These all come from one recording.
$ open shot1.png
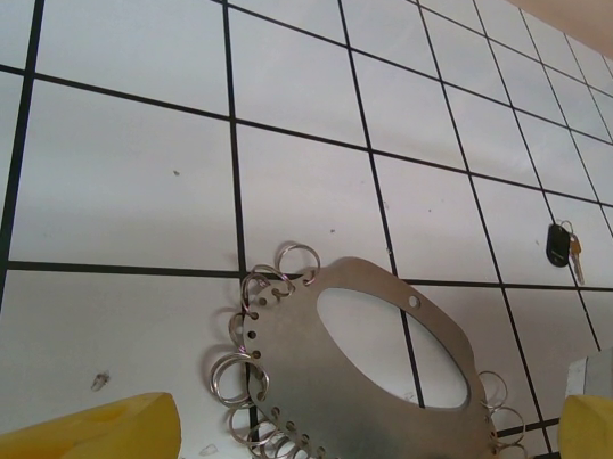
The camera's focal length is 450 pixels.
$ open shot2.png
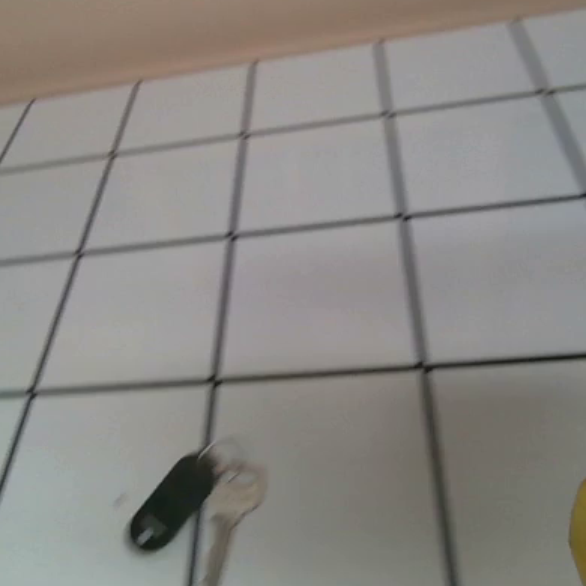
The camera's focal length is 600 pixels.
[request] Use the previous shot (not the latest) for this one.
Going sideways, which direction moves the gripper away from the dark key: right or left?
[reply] left
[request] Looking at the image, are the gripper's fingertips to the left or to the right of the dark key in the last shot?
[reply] right
